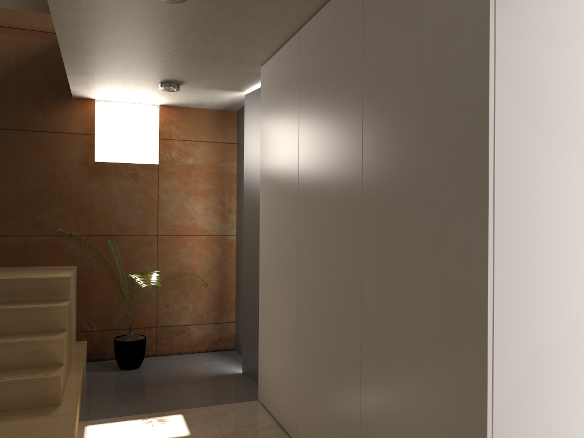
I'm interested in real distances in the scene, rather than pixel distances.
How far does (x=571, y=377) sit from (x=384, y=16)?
152 cm

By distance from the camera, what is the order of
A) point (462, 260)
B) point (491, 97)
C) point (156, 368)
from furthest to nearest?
point (156, 368), point (462, 260), point (491, 97)

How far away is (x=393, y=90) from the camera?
2.03 m

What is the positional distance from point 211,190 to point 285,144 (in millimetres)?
2169

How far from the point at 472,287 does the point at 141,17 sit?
7.81 feet

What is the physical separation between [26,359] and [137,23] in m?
2.26

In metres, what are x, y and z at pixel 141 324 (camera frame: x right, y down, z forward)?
(-1.49, 1.04, 5.02)

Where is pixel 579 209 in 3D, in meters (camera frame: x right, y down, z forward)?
(0.94, -0.03, 1.65)

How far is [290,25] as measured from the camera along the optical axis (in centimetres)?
300

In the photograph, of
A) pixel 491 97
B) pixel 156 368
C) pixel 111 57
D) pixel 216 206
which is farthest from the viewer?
pixel 216 206

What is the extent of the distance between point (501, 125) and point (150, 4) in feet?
6.66

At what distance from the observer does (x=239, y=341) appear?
518 cm

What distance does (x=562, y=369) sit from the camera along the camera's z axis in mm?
1627

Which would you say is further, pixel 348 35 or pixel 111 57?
pixel 111 57

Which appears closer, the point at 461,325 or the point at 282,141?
the point at 461,325

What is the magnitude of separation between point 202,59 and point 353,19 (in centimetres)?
159

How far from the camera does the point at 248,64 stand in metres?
3.76

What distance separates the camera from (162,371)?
4.57m

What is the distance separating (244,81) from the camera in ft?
13.8

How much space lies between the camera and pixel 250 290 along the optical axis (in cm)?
440

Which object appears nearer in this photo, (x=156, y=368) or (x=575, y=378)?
(x=575, y=378)

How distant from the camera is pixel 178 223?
5.15 m

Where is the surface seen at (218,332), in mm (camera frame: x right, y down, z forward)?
(-771, 1188, 5282)
